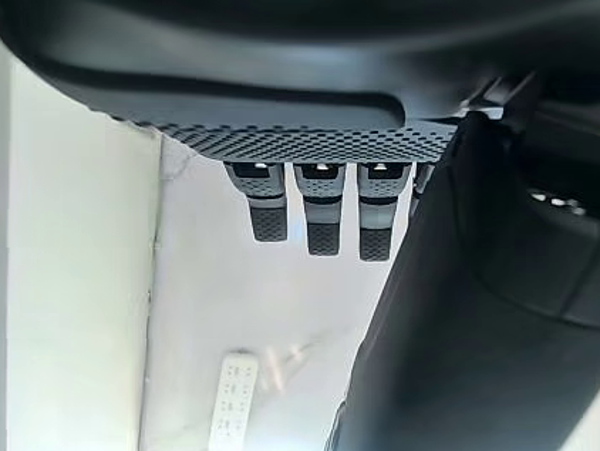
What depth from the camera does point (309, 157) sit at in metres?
0.116

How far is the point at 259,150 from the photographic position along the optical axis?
0.109 metres

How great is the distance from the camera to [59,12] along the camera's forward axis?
2.15 inches

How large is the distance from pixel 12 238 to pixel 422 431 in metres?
0.263

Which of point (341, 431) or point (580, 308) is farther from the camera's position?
point (341, 431)

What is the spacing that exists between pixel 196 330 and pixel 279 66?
0.776m

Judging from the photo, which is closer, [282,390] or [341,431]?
[341,431]

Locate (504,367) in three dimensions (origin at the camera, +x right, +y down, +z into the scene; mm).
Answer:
(26, 18, 52)

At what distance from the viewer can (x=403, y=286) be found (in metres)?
0.060

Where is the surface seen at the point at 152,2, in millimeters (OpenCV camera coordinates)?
(-16, -24, 51)

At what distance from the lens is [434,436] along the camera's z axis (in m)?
0.060

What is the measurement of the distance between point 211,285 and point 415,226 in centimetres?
74.0

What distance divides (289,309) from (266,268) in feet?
0.299

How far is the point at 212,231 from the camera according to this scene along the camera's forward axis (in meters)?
0.757

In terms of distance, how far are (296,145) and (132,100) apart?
41 mm

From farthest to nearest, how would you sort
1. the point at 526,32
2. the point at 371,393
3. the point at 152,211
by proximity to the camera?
1. the point at 152,211
2. the point at 371,393
3. the point at 526,32

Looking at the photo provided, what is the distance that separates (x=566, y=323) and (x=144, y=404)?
0.860 meters

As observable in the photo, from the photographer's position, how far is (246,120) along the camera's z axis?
0.073m

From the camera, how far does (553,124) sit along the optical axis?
4.7cm

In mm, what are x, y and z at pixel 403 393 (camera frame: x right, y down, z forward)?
(15, 24, 60)

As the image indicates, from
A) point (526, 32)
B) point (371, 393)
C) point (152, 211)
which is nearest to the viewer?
point (526, 32)

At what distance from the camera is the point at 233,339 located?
0.798 metres

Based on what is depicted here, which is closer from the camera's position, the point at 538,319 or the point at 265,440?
the point at 538,319
